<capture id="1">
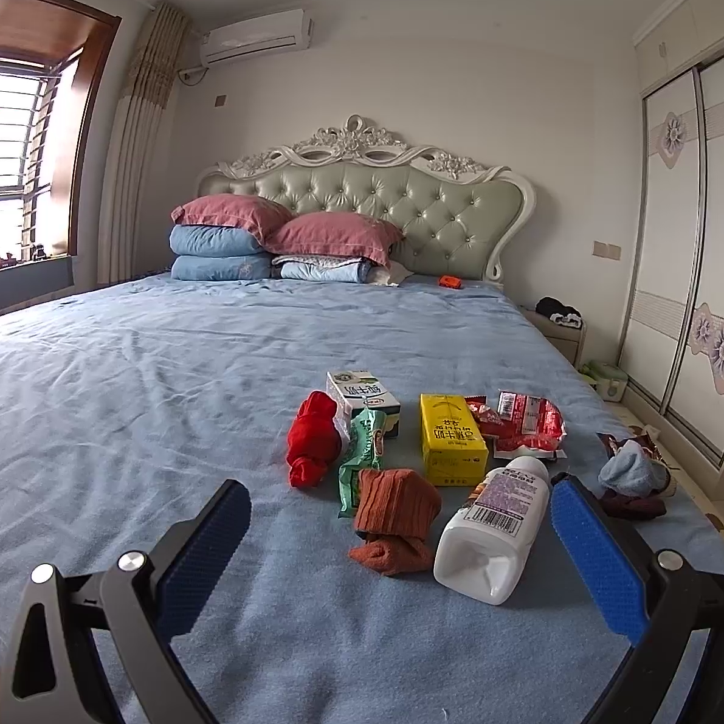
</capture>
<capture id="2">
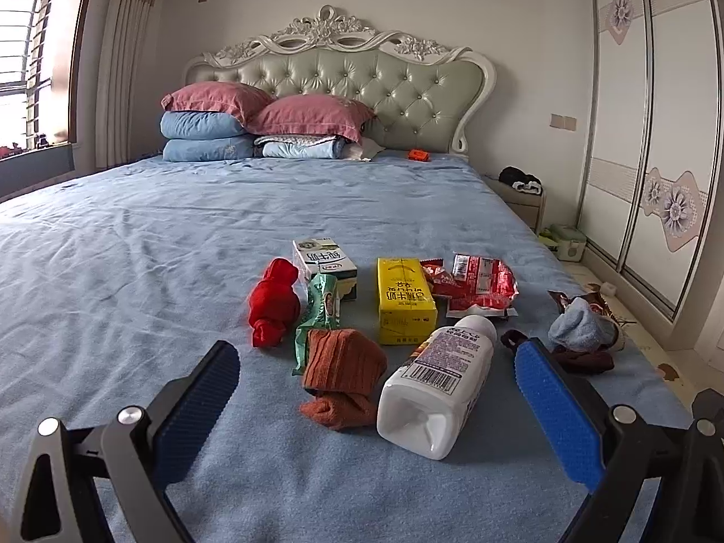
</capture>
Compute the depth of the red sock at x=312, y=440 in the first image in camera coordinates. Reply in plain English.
It's roughly 28.6 cm from the lens.
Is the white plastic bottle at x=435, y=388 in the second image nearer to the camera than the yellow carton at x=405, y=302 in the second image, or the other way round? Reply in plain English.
It looks like the white plastic bottle is nearer.
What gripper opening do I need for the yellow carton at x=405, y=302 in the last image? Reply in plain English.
My estimate is 5.0 cm.
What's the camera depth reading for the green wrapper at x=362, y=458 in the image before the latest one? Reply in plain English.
Maybe 28.2 cm.
